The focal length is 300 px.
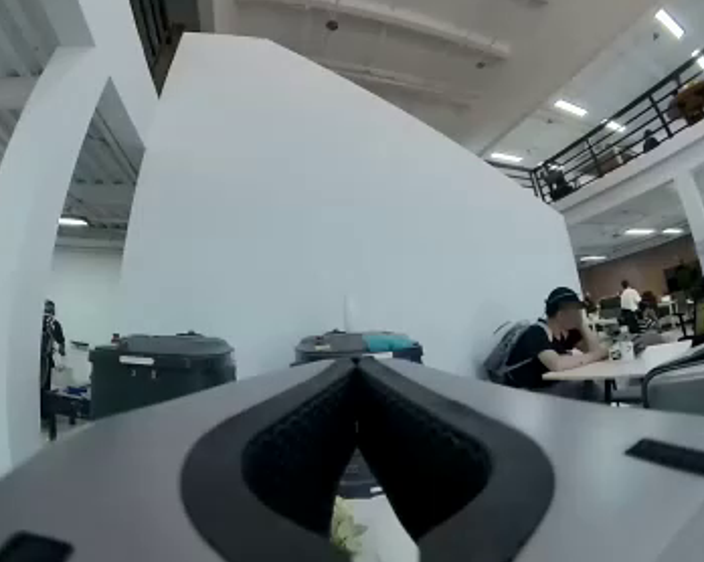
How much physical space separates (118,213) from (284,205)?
8.733 ft

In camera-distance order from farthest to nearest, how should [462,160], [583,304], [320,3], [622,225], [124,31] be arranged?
[622,225] → [320,3] → [462,160] → [583,304] → [124,31]

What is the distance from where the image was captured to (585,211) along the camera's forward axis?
4525 mm

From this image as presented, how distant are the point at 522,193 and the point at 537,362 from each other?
189.3 centimetres

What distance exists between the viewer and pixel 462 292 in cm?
241.2

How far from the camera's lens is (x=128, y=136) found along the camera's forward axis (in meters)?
1.683

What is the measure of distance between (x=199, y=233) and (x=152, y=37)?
71.36 inches

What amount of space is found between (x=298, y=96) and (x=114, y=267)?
3885mm

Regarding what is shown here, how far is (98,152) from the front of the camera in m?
2.127

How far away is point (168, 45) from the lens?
204.7cm

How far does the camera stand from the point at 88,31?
32.81 inches

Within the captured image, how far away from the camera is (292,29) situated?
435.9 centimetres

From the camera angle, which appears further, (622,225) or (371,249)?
(622,225)

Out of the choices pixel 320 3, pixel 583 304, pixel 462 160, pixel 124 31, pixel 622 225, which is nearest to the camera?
pixel 124 31

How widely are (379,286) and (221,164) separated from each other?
4.729ft

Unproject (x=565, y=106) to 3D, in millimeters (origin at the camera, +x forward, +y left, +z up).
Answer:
(5370, -4952, 3749)

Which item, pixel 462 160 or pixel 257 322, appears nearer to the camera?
pixel 257 322

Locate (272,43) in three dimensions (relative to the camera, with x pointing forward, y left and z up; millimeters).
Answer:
(2276, 778, 2204)

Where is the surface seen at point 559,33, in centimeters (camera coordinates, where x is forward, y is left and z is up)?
(403.5, -417.8, 462.2)

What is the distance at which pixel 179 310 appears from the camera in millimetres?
1811

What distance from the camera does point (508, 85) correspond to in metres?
5.524

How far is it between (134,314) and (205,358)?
100.4 centimetres
